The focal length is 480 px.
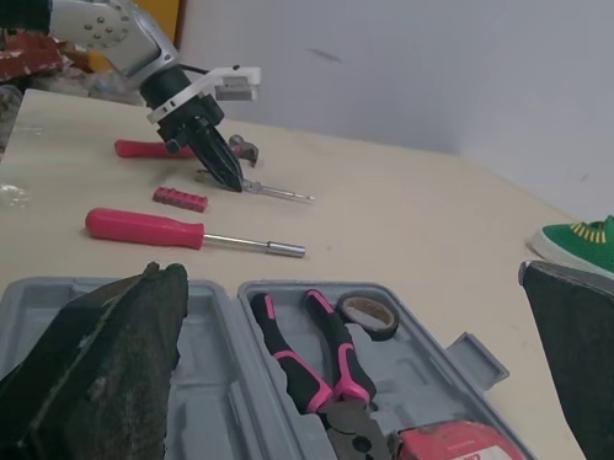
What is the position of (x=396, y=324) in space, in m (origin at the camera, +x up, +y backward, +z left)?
(-0.063, -0.324, -0.060)

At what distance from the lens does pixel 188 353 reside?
0.260 m

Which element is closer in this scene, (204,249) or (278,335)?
(278,335)

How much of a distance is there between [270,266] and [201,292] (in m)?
0.092

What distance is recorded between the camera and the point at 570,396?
3.16 inches

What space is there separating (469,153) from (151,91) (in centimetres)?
66.3

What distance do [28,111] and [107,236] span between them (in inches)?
11.86

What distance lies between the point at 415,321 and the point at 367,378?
79 millimetres

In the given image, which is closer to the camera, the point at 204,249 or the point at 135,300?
the point at 135,300

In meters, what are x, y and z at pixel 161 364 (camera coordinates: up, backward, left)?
(-0.023, -0.084, 0.025)

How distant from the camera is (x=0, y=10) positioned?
0.364 meters

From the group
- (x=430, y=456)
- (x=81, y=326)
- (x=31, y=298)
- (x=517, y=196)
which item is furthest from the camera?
(x=517, y=196)

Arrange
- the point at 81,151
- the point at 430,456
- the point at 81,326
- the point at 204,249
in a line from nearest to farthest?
the point at 81,326 → the point at 430,456 → the point at 204,249 → the point at 81,151

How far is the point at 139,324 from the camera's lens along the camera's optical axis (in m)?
0.075

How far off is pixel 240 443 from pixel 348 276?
8.14 inches

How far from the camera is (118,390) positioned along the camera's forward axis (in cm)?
6.6

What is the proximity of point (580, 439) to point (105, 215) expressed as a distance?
0.350m

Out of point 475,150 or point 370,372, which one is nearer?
point 370,372

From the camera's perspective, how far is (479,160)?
35.88 inches

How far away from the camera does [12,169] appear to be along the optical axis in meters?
0.424

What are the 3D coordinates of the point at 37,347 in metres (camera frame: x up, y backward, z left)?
(-0.015, -0.064, 0.035)

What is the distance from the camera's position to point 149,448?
0.246 ft

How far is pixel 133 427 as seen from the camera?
6.9 cm
